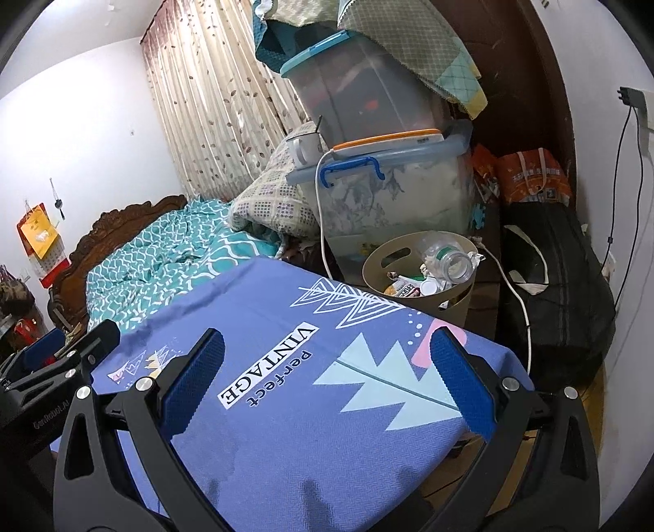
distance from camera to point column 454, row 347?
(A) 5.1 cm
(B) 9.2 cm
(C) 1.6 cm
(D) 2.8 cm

(B)

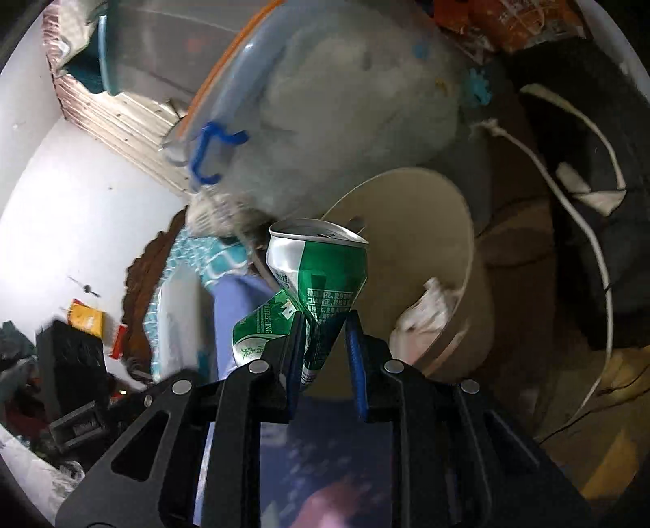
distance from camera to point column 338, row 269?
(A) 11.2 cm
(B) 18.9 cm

(A)

